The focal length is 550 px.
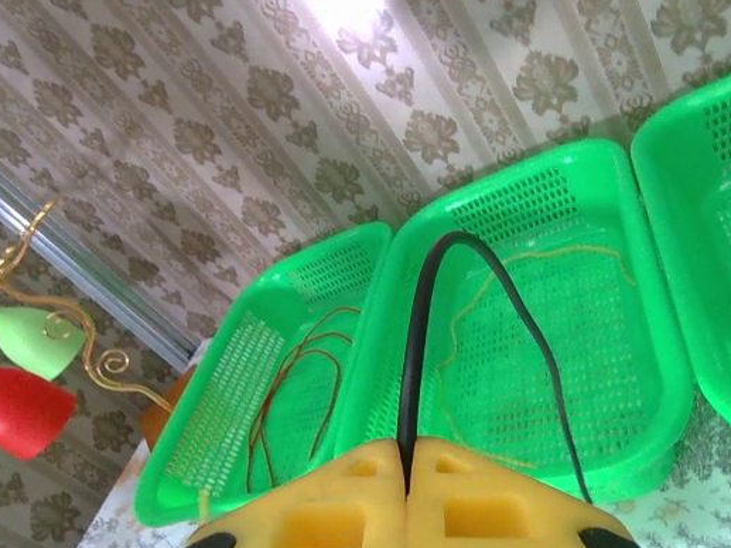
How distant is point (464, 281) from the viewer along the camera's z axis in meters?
0.647

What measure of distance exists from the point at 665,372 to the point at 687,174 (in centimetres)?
27.0

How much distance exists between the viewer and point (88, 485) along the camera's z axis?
87.4 centimetres

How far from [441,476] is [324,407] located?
589mm

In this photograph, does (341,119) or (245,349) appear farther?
(245,349)

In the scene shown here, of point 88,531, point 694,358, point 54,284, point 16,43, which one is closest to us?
point 694,358

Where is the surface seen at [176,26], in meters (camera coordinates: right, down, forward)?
(-0.213, -0.280, 0.623)

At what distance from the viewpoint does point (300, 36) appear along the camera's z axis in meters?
0.591

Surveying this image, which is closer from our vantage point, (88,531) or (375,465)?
(375,465)

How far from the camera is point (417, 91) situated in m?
0.599

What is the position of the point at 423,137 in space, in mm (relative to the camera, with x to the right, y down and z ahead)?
(68, -159, 637)

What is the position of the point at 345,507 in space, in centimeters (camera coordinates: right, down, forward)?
(-0.2, 3.0, 7.2)

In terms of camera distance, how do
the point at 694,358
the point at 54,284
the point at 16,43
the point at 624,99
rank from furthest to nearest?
the point at 54,284 → the point at 16,43 → the point at 624,99 → the point at 694,358

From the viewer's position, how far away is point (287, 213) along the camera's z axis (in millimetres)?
775

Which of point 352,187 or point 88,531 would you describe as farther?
point 88,531

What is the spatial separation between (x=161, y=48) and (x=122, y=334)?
1.744 ft

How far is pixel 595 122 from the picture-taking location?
1.862 ft

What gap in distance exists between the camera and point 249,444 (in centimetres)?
67.7

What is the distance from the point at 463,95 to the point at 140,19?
0.375 meters

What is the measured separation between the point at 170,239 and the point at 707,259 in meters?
0.733

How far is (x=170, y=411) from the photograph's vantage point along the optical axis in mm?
800

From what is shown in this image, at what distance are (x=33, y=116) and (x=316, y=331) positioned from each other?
48.8 cm

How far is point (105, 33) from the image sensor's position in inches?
25.71
